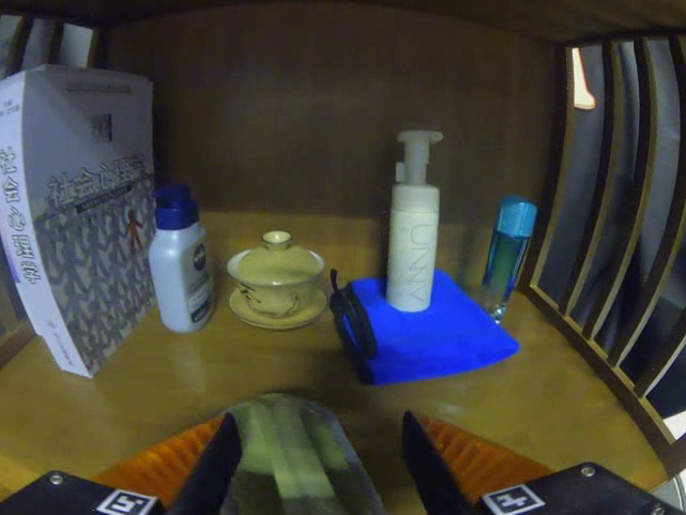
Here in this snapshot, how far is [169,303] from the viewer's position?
25.8cm

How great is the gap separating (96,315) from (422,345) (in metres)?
0.250

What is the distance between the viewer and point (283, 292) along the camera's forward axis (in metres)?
0.270

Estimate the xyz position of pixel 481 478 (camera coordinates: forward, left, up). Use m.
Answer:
(0.081, -0.044, -0.076)

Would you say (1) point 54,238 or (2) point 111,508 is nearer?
(2) point 111,508

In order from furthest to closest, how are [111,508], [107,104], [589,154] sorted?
[589,154] > [107,104] > [111,508]

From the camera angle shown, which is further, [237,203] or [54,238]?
[237,203]

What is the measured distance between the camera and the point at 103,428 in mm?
158

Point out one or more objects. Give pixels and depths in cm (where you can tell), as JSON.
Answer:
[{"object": "countertop", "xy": [566, 391], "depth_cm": 21.5}, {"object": "flat pouch", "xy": [301, 482]}]

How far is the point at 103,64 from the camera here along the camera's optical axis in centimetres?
27.4

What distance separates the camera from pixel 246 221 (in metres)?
0.369

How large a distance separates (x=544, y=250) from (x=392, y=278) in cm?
21.1

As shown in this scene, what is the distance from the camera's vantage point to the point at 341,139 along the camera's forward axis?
1.118 ft

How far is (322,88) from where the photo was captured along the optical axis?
0.317 metres

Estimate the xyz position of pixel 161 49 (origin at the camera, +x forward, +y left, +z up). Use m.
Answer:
(0.281, 0.193, 0.268)

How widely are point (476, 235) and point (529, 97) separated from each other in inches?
7.91

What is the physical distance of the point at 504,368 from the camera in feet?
0.809

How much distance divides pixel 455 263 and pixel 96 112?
39.7 centimetres
